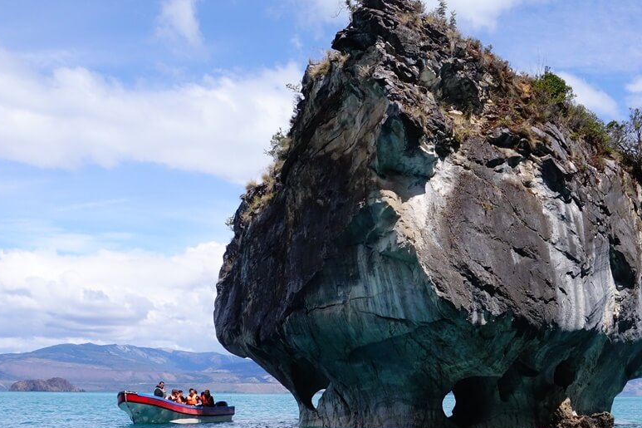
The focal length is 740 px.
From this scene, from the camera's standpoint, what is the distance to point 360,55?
31114 mm

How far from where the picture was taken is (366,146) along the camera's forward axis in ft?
96.8

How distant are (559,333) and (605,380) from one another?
31.9 feet

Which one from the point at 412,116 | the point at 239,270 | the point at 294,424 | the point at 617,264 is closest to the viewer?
the point at 412,116

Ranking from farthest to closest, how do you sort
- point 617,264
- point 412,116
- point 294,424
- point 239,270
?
point 294,424
point 239,270
point 617,264
point 412,116

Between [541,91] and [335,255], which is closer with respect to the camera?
[335,255]

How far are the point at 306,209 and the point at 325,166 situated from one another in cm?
225

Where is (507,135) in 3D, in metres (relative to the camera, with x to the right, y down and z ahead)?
(8.12, -3.41, 31.93)

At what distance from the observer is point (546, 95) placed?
36.1m

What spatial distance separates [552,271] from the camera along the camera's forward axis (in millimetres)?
30124

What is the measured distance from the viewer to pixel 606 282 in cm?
3319

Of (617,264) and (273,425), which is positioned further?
(273,425)

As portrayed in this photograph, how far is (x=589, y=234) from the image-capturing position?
32.5 m

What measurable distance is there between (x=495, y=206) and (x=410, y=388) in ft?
29.9

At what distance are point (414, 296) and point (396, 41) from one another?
35.5ft

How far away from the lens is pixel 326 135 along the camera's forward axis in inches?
1270

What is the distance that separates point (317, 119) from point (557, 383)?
17080mm

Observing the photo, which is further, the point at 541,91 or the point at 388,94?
the point at 541,91

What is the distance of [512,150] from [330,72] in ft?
28.7

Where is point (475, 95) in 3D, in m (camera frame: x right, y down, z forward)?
(7.05, -5.37, 33.52)

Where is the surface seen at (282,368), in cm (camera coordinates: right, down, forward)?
(-205, 834, 3969)

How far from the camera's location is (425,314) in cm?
2820

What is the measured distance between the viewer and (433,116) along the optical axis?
29683mm
